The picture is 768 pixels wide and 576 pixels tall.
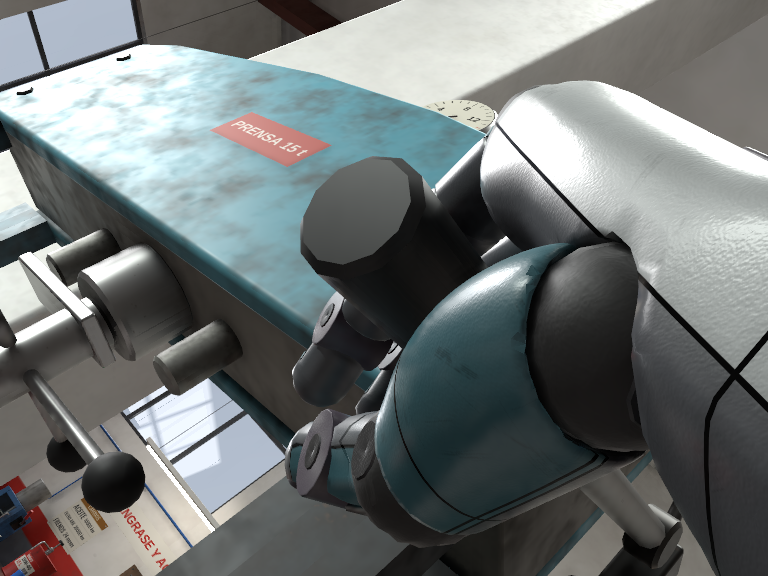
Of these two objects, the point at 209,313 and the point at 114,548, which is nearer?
the point at 209,313

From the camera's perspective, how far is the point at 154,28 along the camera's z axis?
6.721 meters

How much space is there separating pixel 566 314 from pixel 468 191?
7.7cm

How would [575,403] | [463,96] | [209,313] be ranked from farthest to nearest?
[463,96], [209,313], [575,403]

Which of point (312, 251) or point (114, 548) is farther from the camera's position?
point (114, 548)

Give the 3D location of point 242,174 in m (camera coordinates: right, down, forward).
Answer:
(-0.133, -0.107, 0.663)

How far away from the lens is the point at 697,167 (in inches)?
3.76

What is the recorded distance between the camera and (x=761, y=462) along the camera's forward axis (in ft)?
0.229

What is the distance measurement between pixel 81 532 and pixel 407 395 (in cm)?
659.2

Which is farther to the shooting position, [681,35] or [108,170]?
[681,35]

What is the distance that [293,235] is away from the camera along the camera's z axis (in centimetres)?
56.8

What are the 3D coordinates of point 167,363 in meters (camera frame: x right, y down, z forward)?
(-0.180, 0.063, 0.584)

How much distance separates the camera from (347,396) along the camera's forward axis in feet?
1.621

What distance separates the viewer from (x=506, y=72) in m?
1.836

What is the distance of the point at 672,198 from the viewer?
9.4 centimetres

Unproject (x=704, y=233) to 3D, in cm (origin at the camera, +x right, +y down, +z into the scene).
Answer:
(3.9, -0.7, 8.7)

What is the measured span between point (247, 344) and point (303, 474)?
431mm

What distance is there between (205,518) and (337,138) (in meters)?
5.378

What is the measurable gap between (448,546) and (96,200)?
0.550 metres

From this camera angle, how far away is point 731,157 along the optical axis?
0.096 m

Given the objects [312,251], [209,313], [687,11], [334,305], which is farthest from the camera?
[687,11]

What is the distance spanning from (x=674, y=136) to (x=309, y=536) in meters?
0.304

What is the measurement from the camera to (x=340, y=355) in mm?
212
